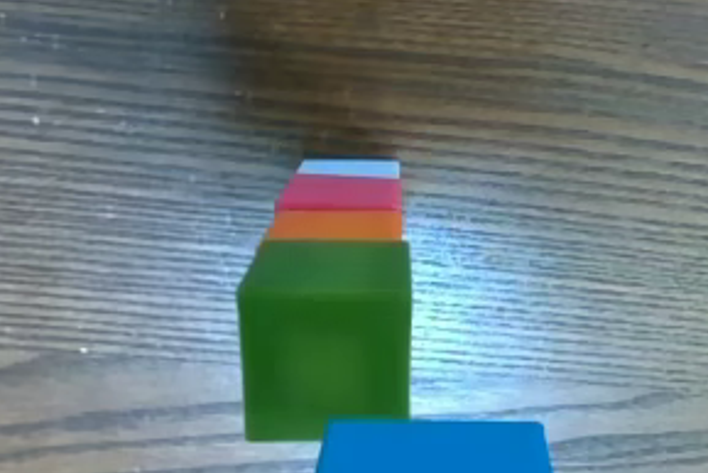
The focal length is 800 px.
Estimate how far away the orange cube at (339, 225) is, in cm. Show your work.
Actual size ~ 2.4 cm
Opposite edges: (273, 225), (400, 225)
Apparent size = 400 - 273 = 127 px
Depth = focal length * actual size / apparent size = 800 * 2.4 / 127 = 15.1 cm
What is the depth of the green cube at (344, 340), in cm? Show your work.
Actual size ~ 2.6 cm
Opposite edges: (241, 340), (410, 340)
Apparent size = 410 - 241 = 169 px
Depth = focal length * actual size / apparent size = 800 * 2.6 / 169 = 12.3 cm
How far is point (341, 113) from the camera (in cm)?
21.0
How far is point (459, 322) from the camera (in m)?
0.23
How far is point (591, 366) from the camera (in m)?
0.24
